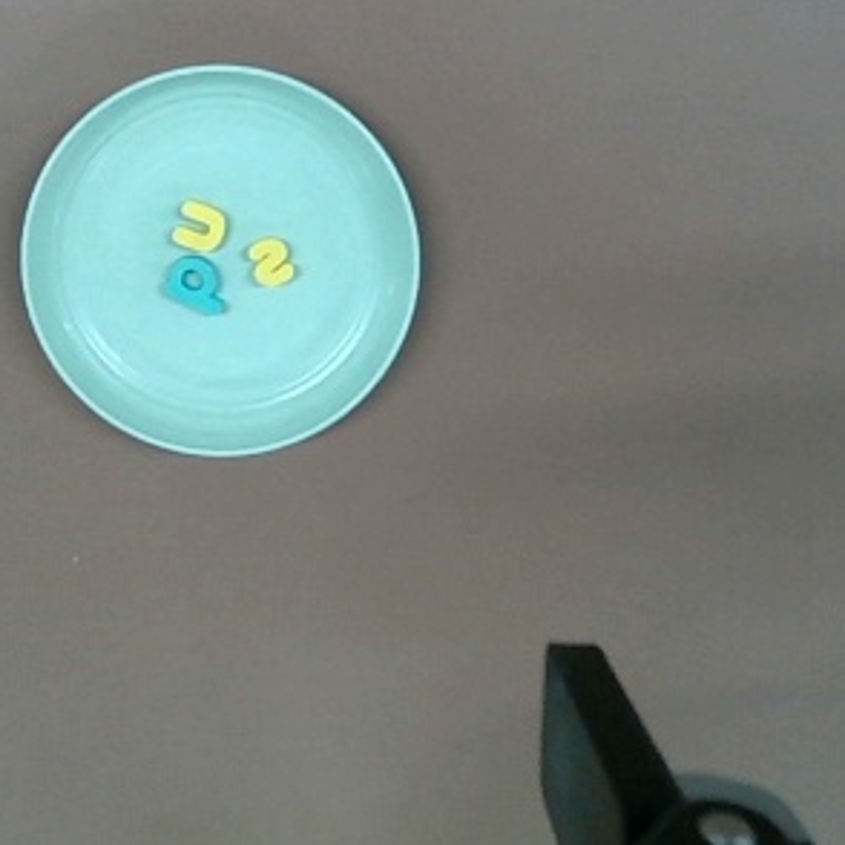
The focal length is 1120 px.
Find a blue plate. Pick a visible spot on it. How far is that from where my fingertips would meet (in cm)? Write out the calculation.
Where the fingertips would meet: pixel (227, 668), depth ≈ 16.4 cm
Blue plate: pixel (214, 352), depth ≈ 58.2 cm
Ahead = object depth - fingertip depth = 58.2 - 16.4 = 41.8 cm
Right of the fingertips ≈ -3.4 cm
Down from the fingertips ≈ -1.3 cm
Total distance = √(ahead² + right² + down²) = √(41.8² + (-3.4)² + (-1.3)²) = 42.0 cm
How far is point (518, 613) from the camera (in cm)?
61.6
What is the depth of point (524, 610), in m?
0.616
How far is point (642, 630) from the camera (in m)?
0.618
